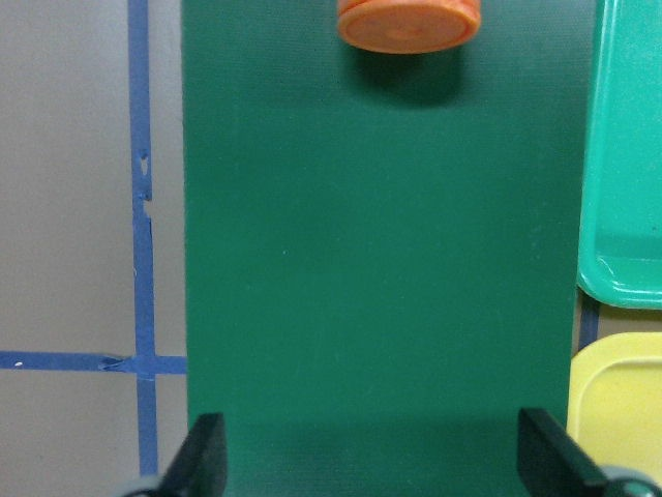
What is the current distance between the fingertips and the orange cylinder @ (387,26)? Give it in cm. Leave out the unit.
13
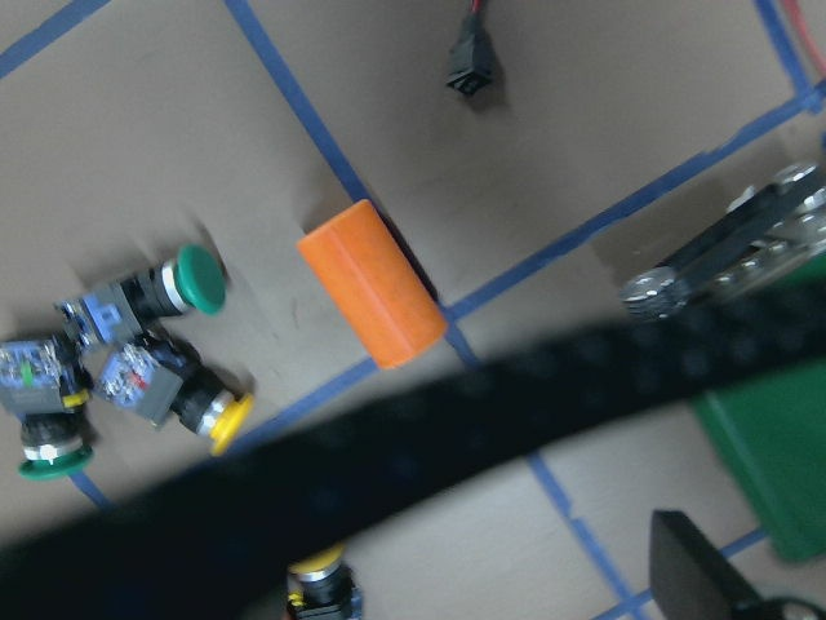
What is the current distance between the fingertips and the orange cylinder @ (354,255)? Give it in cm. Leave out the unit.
17
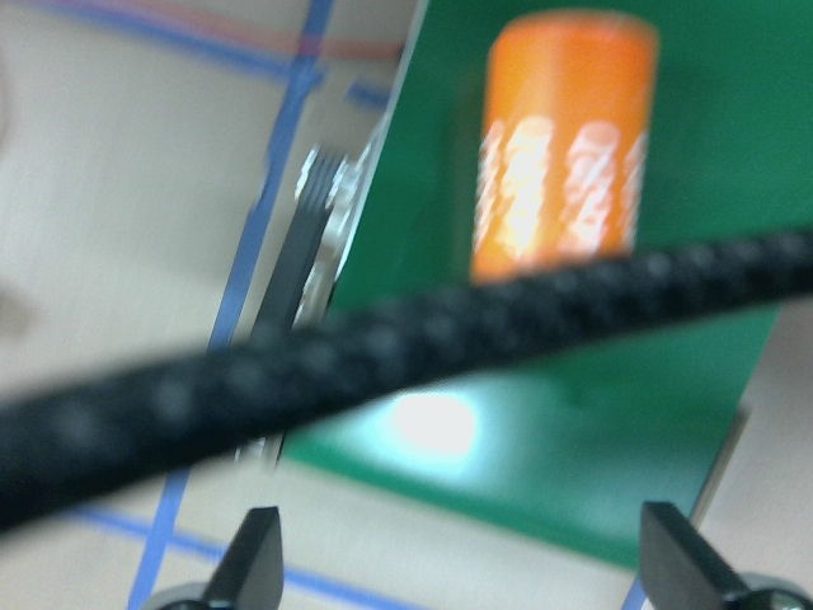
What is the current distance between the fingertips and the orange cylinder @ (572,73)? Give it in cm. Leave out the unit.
13
